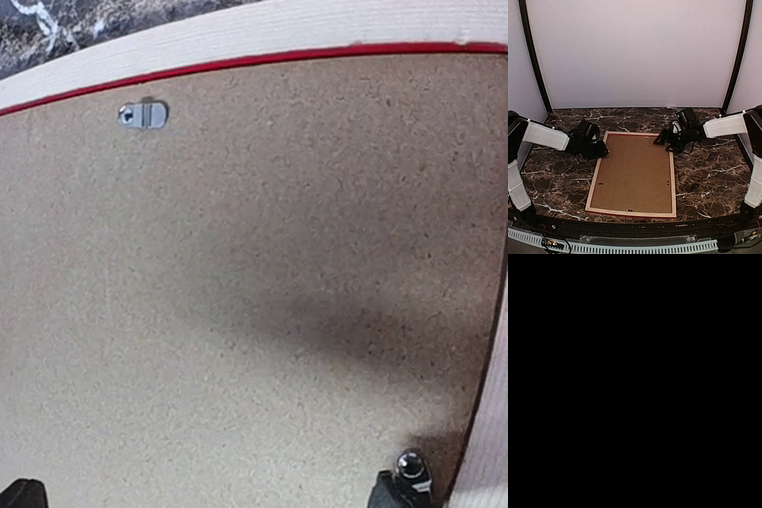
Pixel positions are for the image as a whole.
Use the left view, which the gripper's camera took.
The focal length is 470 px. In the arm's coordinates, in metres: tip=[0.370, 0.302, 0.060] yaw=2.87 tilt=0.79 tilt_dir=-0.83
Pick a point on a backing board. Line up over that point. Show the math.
Backing board: at (233, 286)
Spot straight below the gripper: (286, 456)
Offset right in the picture: about -0.017 m
Offset up in the picture: about 0.045 m
Picture right, in the arm's axes = (cos(yaw), sin(yaw)) = (cos(2.87), sin(2.87)) = (-0.963, 0.268)
Picture up, in the arm's axes = (-sin(yaw), cos(yaw)) = (-0.268, -0.963)
Move = offset right * picture right + offset up * picture up = -0.017 * (-0.963, 0.268) + 0.045 * (-0.268, -0.963) = (0.004, -0.048) m
Goal = tip + move = (0.370, 0.302) + (0.004, -0.048) = (0.374, 0.254) m
Distance to move = sqrt(0.004^2 + (-0.048)^2) = 0.048 m
Lined up already (within 0.02 m)? 0.048 >= 0.02, so no
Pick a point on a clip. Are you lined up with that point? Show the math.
Clip: at (409, 464)
Spot straight below the gripper: (286, 456)
Offset right in the picture: about 0.035 m
Offset up in the picture: about 0.006 m
Picture right, in the arm's axes = (cos(yaw), sin(yaw)) = (cos(2.87), sin(2.87)) = (-0.963, 0.268)
Picture up, in the arm's axes = (-sin(yaw), cos(yaw)) = (-0.268, -0.963)
Move = offset right * picture right + offset up * picture up = 0.035 * (-0.963, 0.268) + 0.006 * (-0.268, -0.963) = (-0.035, 0.004) m
Goal = tip + move = (0.370, 0.302) + (-0.035, 0.004) = (0.335, 0.306) m
Distance to move = sqrt((-0.035)^2 + 0.004^2) = 0.035 m
Lined up (within 0.02 m)? 0.035 >= 0.02, so no
